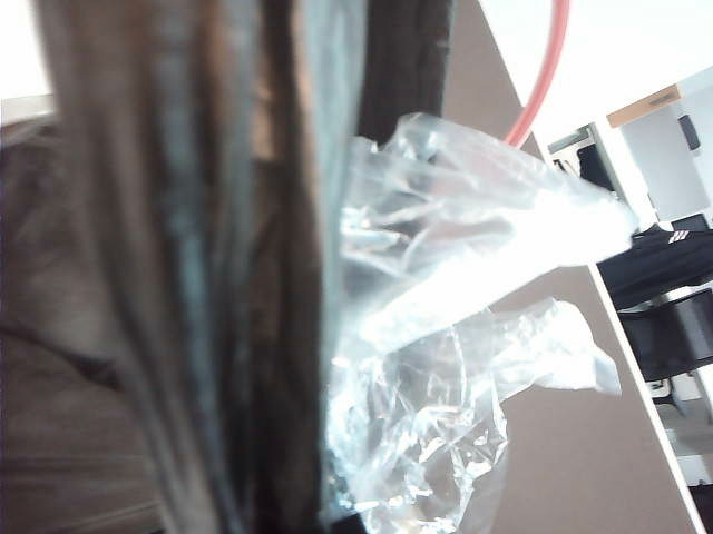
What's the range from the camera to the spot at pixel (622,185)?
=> Roughly 313.7 cm.
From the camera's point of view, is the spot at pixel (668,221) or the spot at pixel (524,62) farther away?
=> The spot at pixel (668,221).
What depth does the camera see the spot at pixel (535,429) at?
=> Roughly 53.6 cm.
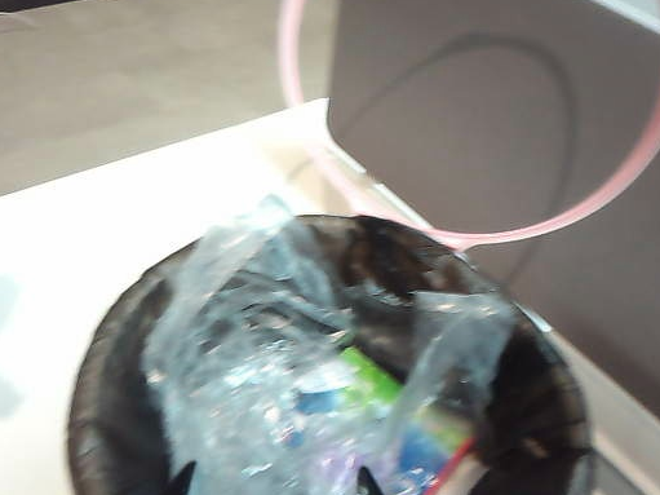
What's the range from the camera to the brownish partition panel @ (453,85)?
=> Roughly 61.9 cm.
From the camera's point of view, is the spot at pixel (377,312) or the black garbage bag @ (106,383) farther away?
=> The spot at pixel (377,312).
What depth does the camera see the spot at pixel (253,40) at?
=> Roughly 271.6 cm.
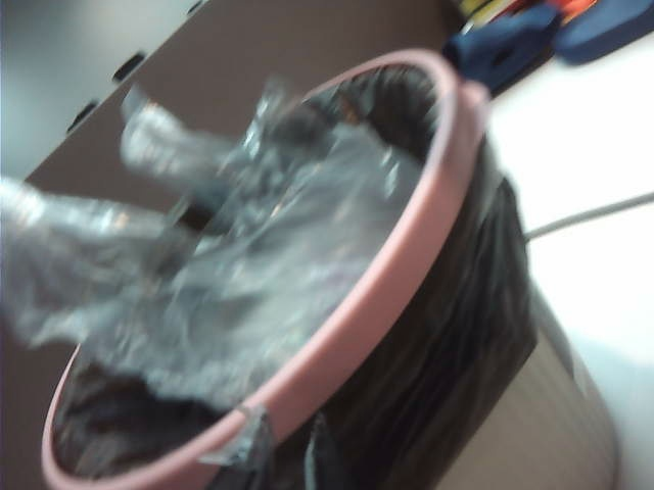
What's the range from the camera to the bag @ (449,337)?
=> Roughly 14.2 cm.
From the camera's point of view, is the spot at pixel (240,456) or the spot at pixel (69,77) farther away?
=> The spot at pixel (69,77).
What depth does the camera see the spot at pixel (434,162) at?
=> Roughly 13.6 cm.
